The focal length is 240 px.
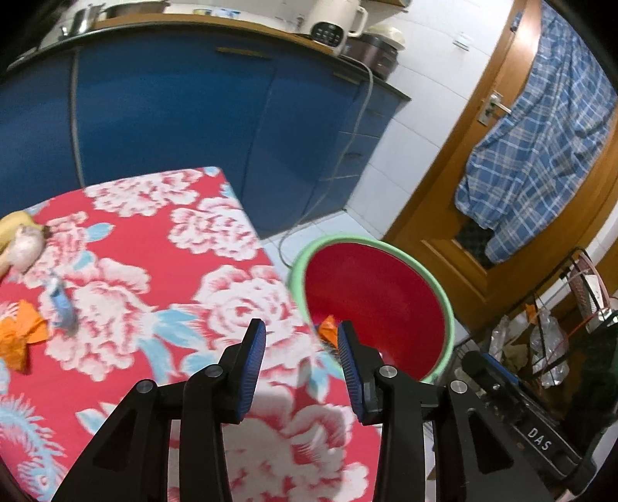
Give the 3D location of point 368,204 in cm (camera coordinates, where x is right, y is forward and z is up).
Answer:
(36.4, 128.1, 33.5)

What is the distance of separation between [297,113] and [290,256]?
0.591m

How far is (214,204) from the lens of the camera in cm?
28.1

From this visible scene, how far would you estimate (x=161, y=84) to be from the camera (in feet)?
0.979

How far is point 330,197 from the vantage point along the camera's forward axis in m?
1.159

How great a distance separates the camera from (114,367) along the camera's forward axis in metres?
0.127

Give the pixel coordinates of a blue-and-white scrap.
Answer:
(61,305)

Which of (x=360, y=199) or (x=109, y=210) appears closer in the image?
(x=109, y=210)

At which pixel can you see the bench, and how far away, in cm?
[127, 293], 16.9 cm

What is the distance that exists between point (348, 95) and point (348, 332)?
845mm

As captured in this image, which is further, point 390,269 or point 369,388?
point 390,269

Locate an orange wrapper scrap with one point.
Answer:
(19, 336)

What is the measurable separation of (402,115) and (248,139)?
0.820 meters

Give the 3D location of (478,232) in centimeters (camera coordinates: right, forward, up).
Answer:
(80.4, 87.2, 14.5)

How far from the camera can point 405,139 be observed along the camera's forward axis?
97.8 cm

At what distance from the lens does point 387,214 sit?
4.037ft

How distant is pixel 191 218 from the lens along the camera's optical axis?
9.93 inches

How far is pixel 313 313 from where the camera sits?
0.476 meters

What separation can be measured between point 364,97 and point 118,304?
94.7 cm

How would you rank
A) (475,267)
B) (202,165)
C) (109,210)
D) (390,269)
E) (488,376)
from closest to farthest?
(488,376)
(109,210)
(390,269)
(202,165)
(475,267)
